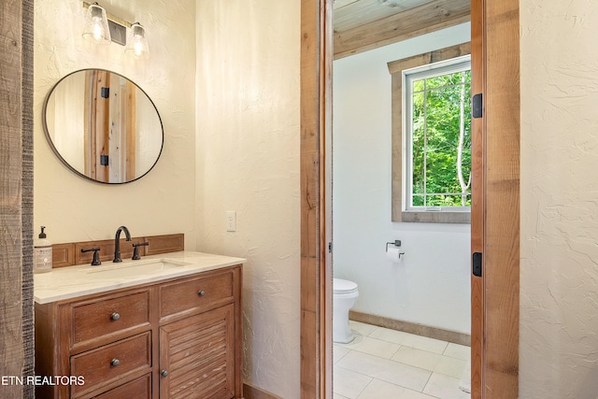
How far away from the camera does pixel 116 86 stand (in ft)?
5.78

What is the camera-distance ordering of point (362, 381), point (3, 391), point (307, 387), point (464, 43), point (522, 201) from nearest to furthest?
point (3, 391), point (522, 201), point (307, 387), point (362, 381), point (464, 43)

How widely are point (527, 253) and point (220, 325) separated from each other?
4.53ft

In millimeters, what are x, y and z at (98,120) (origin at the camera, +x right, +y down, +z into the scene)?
(-1065, -422, 1705)

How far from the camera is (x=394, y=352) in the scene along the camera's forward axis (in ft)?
8.12

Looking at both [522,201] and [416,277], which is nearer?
[522,201]

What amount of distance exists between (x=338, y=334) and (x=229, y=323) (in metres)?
1.27

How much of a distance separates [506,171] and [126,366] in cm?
162

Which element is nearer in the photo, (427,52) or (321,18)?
(321,18)

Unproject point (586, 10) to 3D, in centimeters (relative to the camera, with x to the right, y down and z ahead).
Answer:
(94, -62, 105)

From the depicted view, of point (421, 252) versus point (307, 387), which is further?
point (421, 252)

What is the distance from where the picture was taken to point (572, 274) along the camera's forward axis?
1.06 meters

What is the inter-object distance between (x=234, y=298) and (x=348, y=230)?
5.53 feet

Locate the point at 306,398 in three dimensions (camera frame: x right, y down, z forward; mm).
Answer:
(40, 997, 1608)

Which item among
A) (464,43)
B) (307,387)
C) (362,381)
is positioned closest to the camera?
(307,387)

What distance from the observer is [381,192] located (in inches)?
117

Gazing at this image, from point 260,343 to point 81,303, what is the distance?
0.99 meters

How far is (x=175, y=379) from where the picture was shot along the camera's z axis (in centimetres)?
143

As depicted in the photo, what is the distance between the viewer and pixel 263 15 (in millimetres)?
1832

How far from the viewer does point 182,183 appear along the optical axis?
2.12 meters

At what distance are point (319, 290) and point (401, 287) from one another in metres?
1.52

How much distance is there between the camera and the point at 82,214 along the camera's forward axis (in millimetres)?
1641

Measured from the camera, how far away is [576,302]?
105 cm
